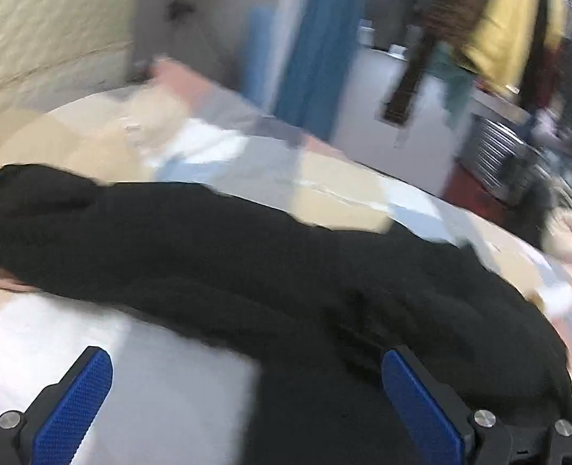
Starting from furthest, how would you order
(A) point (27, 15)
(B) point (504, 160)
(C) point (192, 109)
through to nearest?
(B) point (504, 160) > (C) point (192, 109) > (A) point (27, 15)

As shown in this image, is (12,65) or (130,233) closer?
(130,233)

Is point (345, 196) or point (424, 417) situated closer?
point (424, 417)

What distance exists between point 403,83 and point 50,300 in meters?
1.558

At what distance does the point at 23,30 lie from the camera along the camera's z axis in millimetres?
431

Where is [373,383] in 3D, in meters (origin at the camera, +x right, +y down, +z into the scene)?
(0.099, 0.162, 0.322)

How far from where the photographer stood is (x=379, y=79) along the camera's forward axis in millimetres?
2140

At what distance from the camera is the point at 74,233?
0.324 meters

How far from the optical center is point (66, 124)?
0.471m

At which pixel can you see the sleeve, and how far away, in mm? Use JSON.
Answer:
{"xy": [38, 212], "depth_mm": 316}

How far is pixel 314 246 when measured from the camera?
1.471 feet

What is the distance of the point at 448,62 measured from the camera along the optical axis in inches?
63.98

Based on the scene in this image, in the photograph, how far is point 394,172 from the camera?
260.4 centimetres

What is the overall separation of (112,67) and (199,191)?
0.781 m

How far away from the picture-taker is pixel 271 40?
3.516 feet

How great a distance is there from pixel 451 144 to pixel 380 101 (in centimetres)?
69.5

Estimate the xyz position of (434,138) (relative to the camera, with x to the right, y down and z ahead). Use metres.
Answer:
(1.192, -0.747, 2.354)

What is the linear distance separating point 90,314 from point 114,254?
0.241 ft
